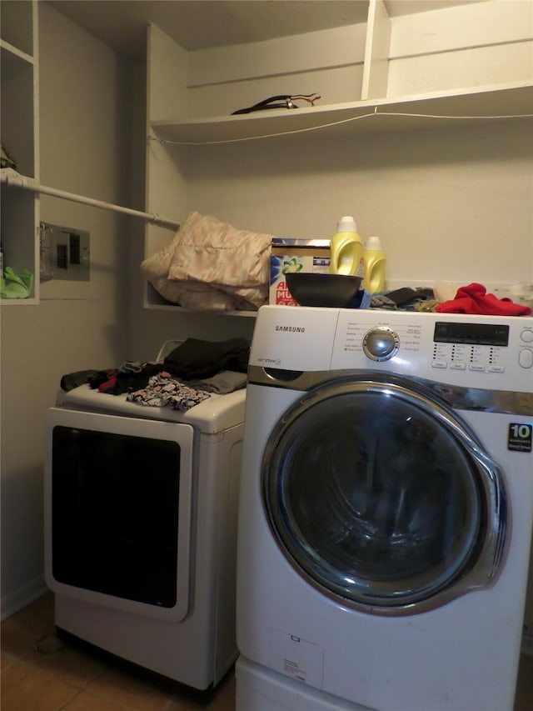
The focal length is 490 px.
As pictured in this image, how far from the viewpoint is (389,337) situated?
3.48 feet

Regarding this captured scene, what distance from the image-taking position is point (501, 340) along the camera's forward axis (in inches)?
39.4

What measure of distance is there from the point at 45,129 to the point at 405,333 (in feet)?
5.16

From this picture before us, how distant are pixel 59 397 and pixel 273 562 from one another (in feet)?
2.77

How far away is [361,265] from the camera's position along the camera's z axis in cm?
166

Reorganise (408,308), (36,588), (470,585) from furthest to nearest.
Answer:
(36,588), (408,308), (470,585)

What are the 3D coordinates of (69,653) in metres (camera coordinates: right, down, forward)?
(-0.64, 0.98, 1.61)

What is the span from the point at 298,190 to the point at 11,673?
1941 mm

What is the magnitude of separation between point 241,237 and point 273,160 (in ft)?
1.44

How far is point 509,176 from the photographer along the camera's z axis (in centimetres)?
167

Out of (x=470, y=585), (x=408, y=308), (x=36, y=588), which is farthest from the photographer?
(x=36, y=588)

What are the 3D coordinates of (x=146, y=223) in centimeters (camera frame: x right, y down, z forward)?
(-48, -52, 195)

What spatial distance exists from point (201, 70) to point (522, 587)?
7.03ft

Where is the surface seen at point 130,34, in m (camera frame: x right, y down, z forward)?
(-0.54, -1.28, 1.96)

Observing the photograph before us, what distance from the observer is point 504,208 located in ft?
5.54

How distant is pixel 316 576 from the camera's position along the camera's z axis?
1128 mm

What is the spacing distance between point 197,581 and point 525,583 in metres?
0.83

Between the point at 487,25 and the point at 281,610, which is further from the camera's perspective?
the point at 487,25

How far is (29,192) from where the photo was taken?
1.46 m

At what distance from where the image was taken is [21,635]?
1.68m

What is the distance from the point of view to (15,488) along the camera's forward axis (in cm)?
179

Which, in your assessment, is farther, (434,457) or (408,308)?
(408,308)

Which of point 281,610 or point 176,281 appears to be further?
point 176,281
